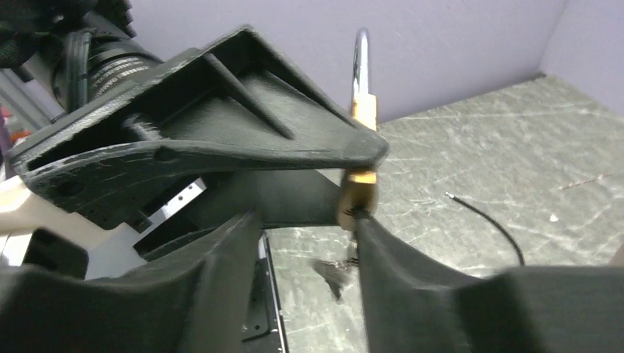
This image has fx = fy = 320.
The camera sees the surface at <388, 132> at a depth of 67.5 cm.
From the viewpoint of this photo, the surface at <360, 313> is 8.8 cm away.
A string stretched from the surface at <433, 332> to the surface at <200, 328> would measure 4.7 cm.
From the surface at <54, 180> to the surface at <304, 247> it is 43.4 cm.
